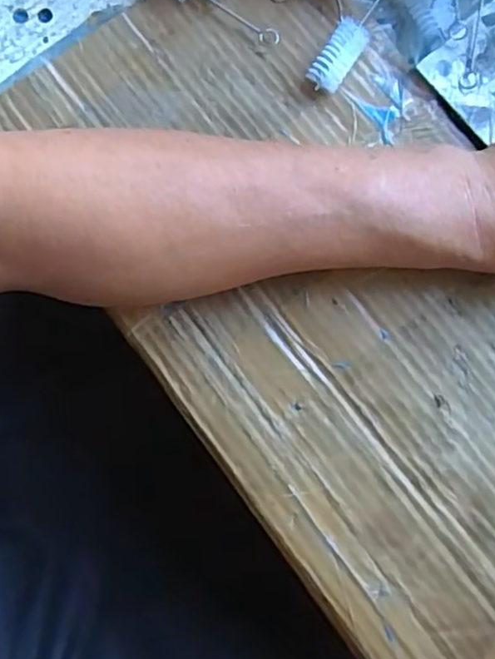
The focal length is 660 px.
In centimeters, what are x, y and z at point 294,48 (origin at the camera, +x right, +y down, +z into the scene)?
(2.7, -16.3, 35.6)

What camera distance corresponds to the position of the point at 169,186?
0.969 feet

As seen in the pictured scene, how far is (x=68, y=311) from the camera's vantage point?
1.546 ft

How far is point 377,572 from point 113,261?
197 millimetres

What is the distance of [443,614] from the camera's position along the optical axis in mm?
355

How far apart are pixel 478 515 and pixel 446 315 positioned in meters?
0.097

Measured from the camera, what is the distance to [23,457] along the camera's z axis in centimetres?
46.9

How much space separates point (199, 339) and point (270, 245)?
2.90 inches

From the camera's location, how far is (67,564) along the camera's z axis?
18.80 inches

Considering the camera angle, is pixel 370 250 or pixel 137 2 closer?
pixel 370 250

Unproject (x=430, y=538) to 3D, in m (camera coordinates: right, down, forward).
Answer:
(0.090, 0.096, 0.356)

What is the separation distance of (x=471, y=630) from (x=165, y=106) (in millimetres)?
306

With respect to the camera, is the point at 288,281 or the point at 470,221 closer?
the point at 470,221

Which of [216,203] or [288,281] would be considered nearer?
[216,203]

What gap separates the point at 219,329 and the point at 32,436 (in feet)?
0.571

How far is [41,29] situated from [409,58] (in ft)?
0.709

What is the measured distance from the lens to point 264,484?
1.170ft

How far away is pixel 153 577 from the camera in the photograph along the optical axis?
1.596ft

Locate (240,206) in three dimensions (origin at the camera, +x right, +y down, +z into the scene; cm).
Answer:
(-0.3, -5.9, 30.2)

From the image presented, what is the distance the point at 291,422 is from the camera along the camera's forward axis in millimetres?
357

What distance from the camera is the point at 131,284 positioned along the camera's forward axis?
30.9 centimetres
